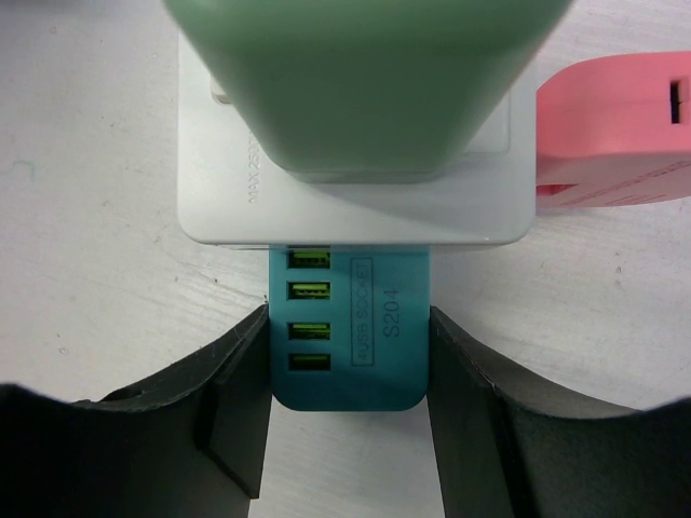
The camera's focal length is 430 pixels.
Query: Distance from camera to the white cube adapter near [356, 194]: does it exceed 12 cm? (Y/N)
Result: N
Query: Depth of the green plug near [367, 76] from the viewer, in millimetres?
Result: 45
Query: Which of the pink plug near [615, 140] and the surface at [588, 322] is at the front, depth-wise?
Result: pink plug near [615, 140]
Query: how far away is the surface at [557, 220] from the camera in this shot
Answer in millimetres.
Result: 152
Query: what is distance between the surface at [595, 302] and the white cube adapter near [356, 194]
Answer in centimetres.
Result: 11.2
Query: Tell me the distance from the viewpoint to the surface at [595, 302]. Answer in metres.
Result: 0.151
